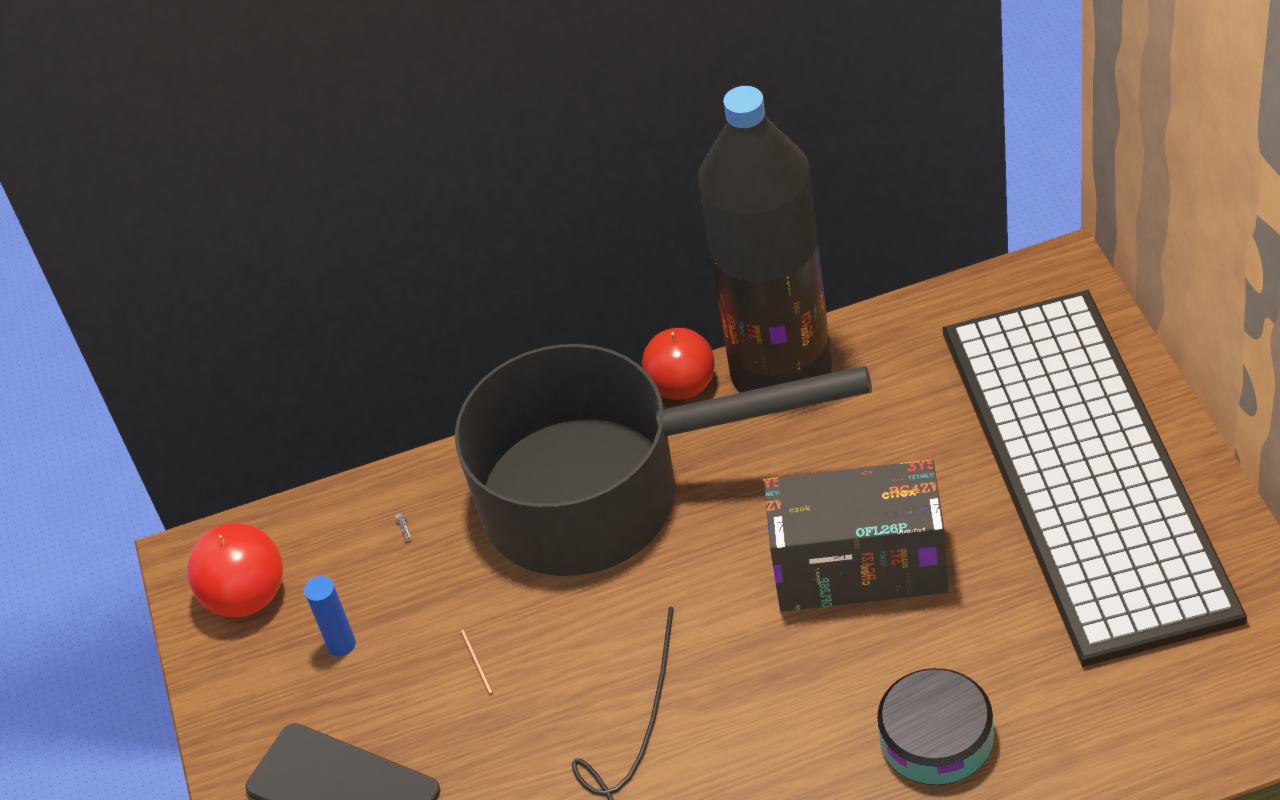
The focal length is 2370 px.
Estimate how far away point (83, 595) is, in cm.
287.1
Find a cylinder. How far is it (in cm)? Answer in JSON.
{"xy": [330, 615], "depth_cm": 186.2}
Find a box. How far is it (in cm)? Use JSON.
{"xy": [856, 535], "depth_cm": 180.4}
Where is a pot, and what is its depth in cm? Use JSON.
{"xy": [589, 445], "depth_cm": 200.5}
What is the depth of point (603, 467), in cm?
198.7
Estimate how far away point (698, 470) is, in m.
1.976
